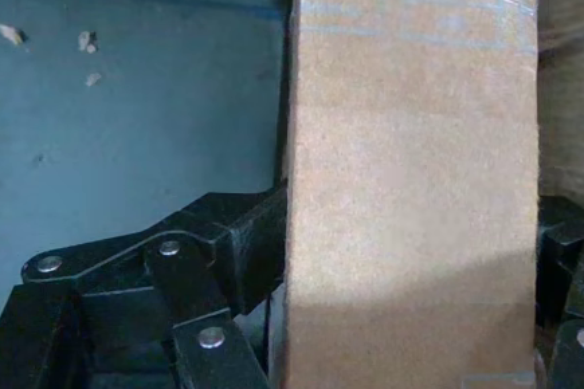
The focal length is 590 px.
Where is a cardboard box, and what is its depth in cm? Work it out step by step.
Location: (411, 231)
Opposite edges: (291, 121), (535, 126)
Apparent size = sqrt((535 - 291)^2 + (126 - 121)^2) = 244 px
Real size: about 5.1 cm
Depth = focal length * real size / apparent size = 590 * 5.1 / 244 = 12.3 cm
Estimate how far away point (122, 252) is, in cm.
10.9
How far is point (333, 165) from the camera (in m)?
0.12
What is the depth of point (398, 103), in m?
0.12
